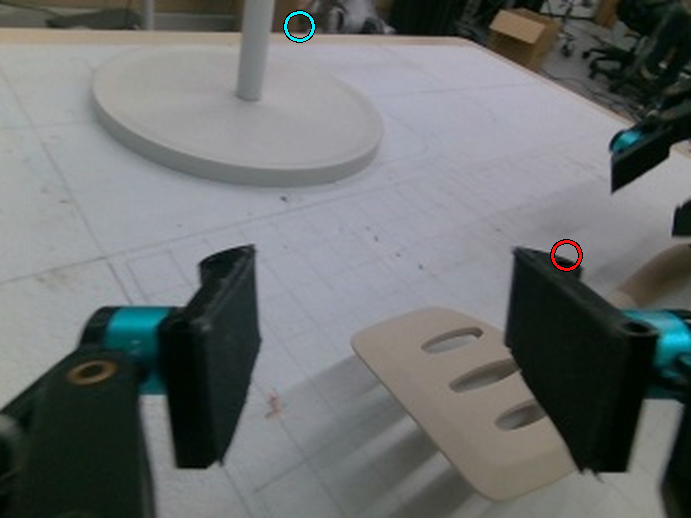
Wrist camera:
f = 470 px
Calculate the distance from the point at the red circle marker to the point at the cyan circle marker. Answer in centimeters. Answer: about 251.8 cm
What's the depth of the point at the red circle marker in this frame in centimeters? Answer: about 30.7 cm
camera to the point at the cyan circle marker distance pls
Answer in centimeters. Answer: about 247.0 cm
